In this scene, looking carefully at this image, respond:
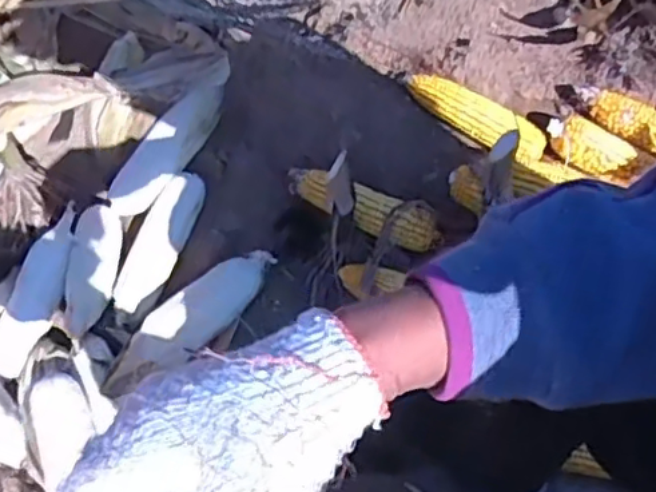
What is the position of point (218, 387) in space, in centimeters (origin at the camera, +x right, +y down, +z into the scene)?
(-4.1, 5.2, 27.9)

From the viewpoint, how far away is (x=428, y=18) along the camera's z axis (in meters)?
1.05

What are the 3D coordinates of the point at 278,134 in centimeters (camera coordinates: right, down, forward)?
(-6.0, -13.6, 91.3)

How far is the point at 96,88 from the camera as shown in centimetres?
72.6

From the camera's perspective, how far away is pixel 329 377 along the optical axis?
28.6cm

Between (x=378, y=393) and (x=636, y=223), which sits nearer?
(x=378, y=393)

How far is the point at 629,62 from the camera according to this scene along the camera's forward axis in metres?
0.92

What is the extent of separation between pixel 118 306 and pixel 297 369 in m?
0.63

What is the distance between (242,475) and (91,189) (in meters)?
0.77

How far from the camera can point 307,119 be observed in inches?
35.78

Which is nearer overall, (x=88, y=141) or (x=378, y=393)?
(x=378, y=393)

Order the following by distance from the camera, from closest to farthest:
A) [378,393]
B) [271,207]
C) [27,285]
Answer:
[378,393] < [27,285] < [271,207]

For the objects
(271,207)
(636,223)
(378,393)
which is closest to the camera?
(378,393)

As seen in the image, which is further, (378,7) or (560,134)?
(378,7)

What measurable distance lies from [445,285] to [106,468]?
147 millimetres

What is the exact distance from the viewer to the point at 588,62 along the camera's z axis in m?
0.95

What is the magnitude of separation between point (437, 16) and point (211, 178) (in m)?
0.40

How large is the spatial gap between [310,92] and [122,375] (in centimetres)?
38.9

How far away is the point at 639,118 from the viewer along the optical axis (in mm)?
868

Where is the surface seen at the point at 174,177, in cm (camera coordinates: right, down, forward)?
(-18.6, -8.3, 91.0)

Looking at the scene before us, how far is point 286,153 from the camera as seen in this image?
92.4 cm

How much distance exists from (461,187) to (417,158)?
68 millimetres

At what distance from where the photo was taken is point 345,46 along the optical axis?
1.00 metres
